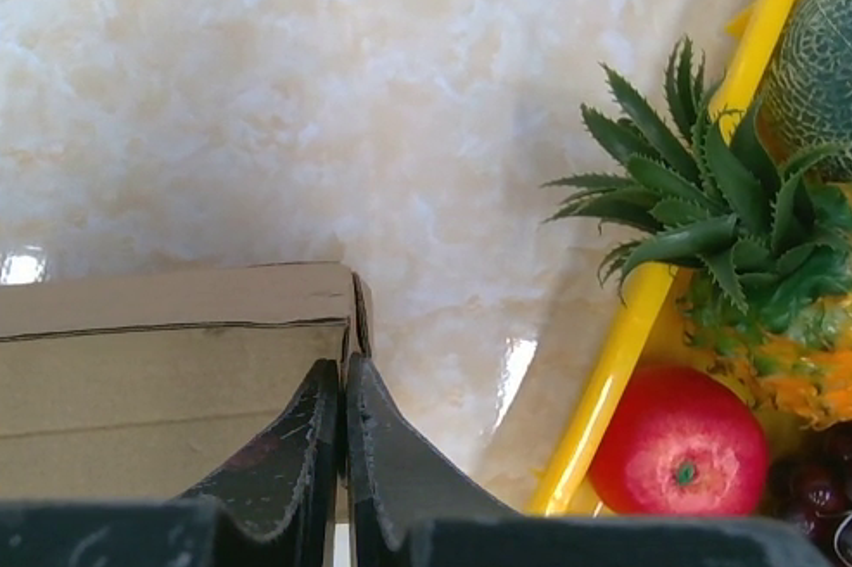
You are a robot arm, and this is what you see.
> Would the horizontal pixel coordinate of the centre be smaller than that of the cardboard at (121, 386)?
No.
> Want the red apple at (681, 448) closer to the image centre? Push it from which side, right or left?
Right.
